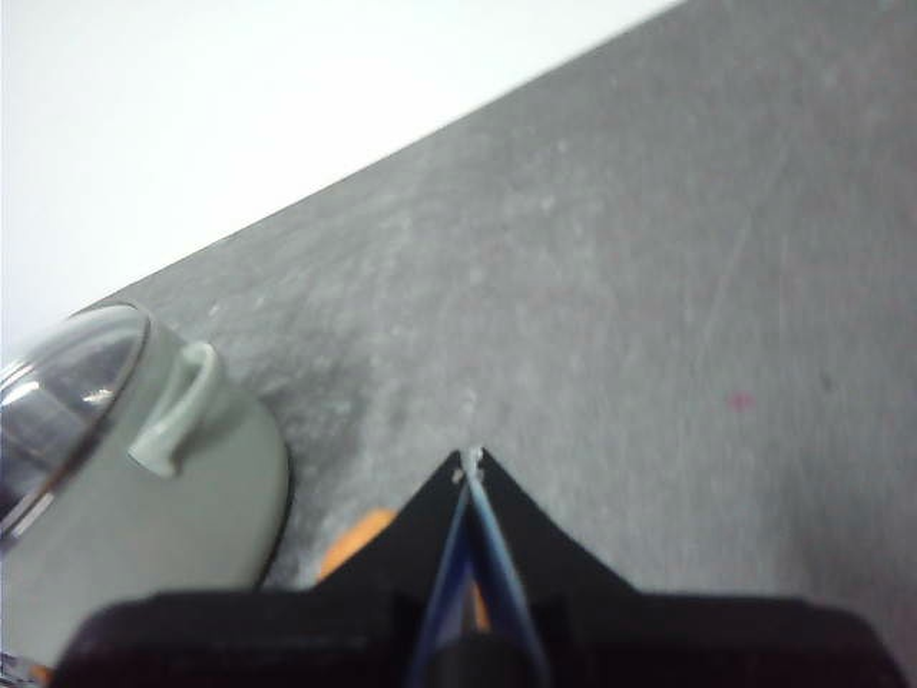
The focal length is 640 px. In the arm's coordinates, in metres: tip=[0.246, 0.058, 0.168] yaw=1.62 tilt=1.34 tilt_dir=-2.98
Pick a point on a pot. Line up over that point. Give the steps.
Pot: pixel (159, 518)
Going straight down, the gripper lands: below the image
Offset right in the image ≈ -0.203 m
Offset up in the image ≈ 0.112 m
Image right, in the arm's axes = (cos(yaw), sin(yaw)) = (cos(1.62), sin(1.62)) = (-0.049, 0.999)
Image up, in the arm's axes = (-sin(yaw), cos(yaw)) = (-0.999, -0.049)
Move = offset right · image right + offset up · image up = -0.203 · (-0.049, 0.999) + 0.112 · (-0.999, -0.049) = (-0.102, -0.208) m
Target = tip + move = (0.246, 0.058) + (-0.102, -0.208) = (0.144, -0.150) m
Length of the move = √((-0.102)² + (-0.208)²) = 0.232 m
Lined up before moving (within 0.02 m)? 0.232 ≥ 0.02, so no
